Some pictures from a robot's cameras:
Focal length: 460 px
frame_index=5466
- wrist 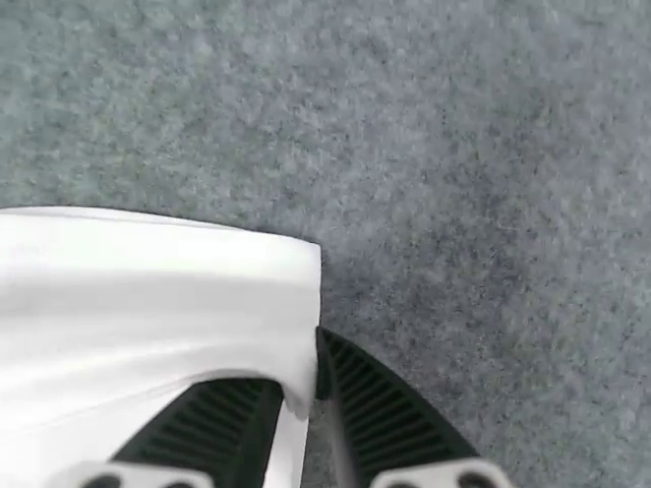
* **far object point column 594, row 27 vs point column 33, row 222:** point column 594, row 27
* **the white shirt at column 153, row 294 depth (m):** 0.13
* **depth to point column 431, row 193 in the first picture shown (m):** 0.17
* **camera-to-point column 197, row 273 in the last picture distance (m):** 0.13
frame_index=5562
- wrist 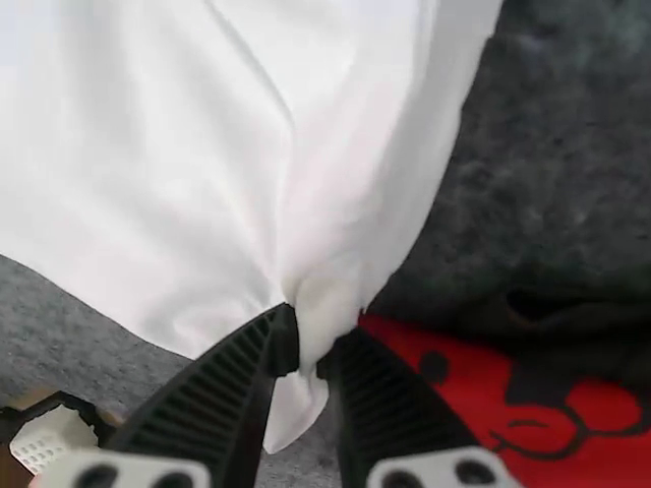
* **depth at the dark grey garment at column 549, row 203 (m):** 0.12
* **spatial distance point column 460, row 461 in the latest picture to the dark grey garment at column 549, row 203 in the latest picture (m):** 0.07
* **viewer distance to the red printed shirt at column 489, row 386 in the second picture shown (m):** 0.13
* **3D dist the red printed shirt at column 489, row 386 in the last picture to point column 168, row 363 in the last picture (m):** 0.14
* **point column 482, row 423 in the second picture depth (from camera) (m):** 0.13
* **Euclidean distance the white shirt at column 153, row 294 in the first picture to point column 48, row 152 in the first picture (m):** 0.06
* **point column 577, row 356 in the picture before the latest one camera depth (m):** 0.18
